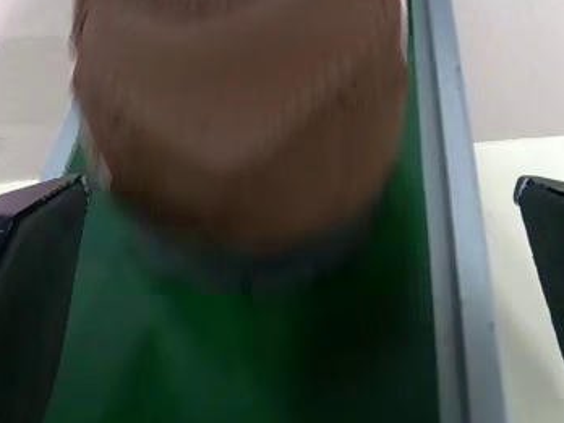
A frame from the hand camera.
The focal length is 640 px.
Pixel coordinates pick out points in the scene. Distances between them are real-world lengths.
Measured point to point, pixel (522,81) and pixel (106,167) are 155 millimeters apart.
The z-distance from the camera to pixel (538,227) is 102 millimeters.
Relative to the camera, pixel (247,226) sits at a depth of 98 millimeters.
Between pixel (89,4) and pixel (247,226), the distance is 54 millimeters.
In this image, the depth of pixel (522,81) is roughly 209 millimeters.
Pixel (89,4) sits 115 millimeters from the camera.
